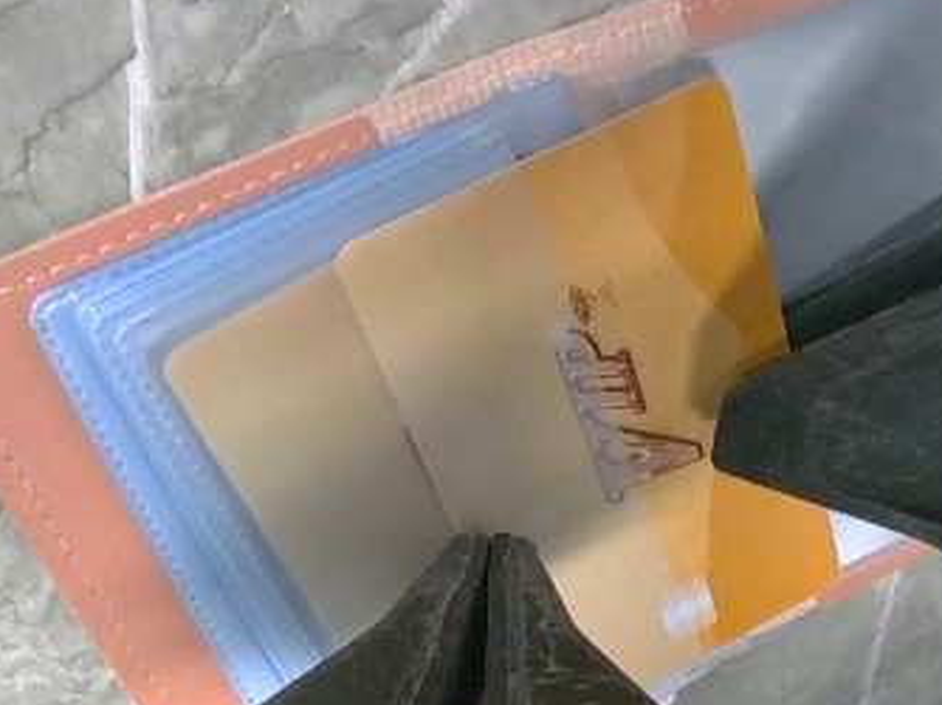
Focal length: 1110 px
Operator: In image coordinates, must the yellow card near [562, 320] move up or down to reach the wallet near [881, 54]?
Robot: Up
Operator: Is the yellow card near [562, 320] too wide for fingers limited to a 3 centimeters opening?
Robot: Yes
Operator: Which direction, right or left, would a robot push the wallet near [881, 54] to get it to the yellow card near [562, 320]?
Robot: Left
